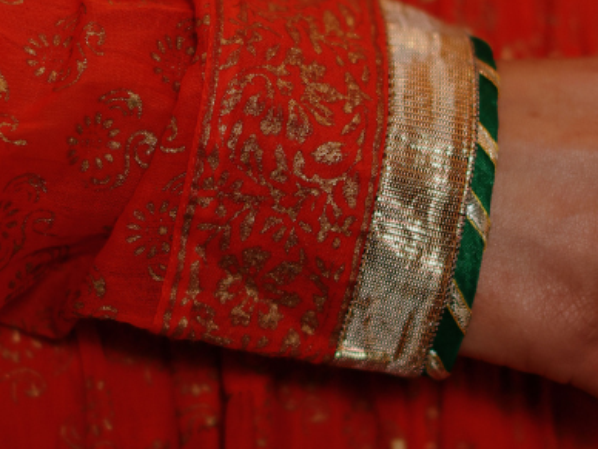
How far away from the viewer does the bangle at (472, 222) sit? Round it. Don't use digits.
Thirty-nine centimetres.
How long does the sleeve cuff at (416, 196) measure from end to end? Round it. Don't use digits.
Eight centimetres.
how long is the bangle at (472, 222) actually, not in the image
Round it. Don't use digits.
Seven centimetres.
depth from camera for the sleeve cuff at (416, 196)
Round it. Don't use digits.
Thirty-nine centimetres.
